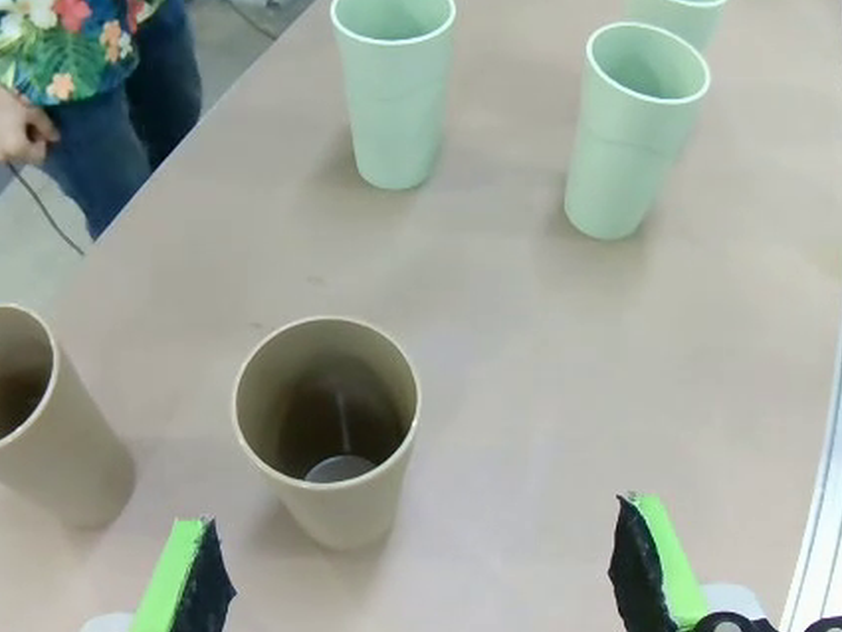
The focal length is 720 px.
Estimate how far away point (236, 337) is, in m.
0.525
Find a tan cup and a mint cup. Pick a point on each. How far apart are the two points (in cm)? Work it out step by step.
Tan cup: pixel (6, 403), depth ≈ 39.5 cm
Mint cup: pixel (393, 20), depth ≈ 51.7 cm
Gap in the image plane ≈ 36.5 cm
Depth gap = 51.7 − 39.5 = 12.2 cm
Straight-line distance = √(gap in the image plane² + depth gap²) = √(36.5² + 12.2²) = 38.5 cm
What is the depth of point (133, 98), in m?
1.034
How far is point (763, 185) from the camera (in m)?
0.582
